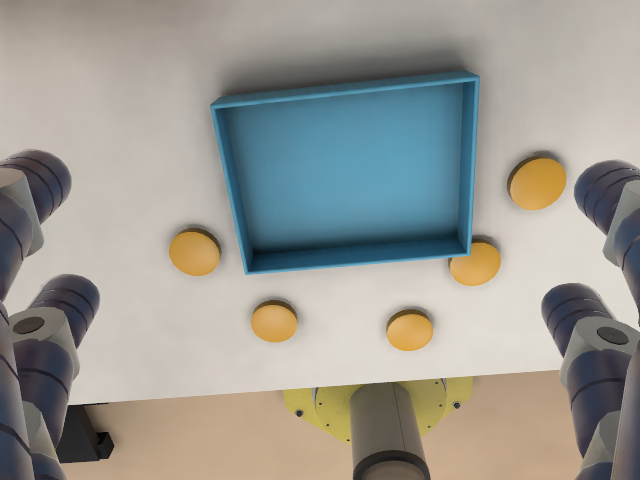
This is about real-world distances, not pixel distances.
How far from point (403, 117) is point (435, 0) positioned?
69 millimetres

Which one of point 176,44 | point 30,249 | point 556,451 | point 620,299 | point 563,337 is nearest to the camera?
point 30,249

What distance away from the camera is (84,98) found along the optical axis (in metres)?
0.297

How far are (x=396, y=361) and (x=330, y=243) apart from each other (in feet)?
0.430

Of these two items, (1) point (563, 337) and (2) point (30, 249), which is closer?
(2) point (30, 249)

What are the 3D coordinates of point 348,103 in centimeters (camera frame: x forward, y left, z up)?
(29.4, -1.8, 8.8)

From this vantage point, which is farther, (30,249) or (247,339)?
(247,339)

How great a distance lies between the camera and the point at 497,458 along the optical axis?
1543 mm

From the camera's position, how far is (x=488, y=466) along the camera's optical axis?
5.123ft

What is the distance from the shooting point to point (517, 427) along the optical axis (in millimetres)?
1475

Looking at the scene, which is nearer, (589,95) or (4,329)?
(4,329)

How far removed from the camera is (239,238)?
0.311 m

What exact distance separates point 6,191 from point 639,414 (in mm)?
173

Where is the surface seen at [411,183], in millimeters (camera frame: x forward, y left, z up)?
(318, -64, 40)

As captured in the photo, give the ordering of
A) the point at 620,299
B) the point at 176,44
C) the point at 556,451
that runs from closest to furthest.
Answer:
the point at 176,44, the point at 620,299, the point at 556,451

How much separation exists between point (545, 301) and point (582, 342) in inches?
1.58

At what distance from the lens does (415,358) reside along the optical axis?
15.50 inches

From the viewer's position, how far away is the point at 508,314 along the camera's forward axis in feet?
1.220

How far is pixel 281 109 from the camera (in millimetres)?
296

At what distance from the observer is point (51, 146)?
0.311 metres

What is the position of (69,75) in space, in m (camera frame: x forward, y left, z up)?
(0.290, 0.160, 0.105)

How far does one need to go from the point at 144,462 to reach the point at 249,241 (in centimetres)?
155.1

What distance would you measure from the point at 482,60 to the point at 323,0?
0.345 ft
